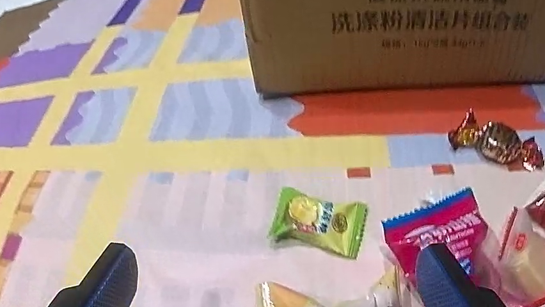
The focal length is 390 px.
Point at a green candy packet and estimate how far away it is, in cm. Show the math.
Pixel: (320, 222)
Opposite edges: (273, 211), (364, 233)
Size in the image = sqrt((364 - 273)^2 + (233 - 211)^2) = 94 px
Real size ≈ 4.7 cm
Depth = focal length * real size / size in the image = 390 * 4.7 / 94 = 19.5 cm
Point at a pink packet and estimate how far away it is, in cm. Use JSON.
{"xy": [435, 228], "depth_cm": 16.0}
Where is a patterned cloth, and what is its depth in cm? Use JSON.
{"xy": [89, 103], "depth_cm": 30.0}
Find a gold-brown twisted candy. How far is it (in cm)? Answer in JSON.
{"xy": [496, 141], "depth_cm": 20.5}
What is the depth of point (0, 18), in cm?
52.1
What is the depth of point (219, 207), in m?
0.215
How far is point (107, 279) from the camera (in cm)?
9.0
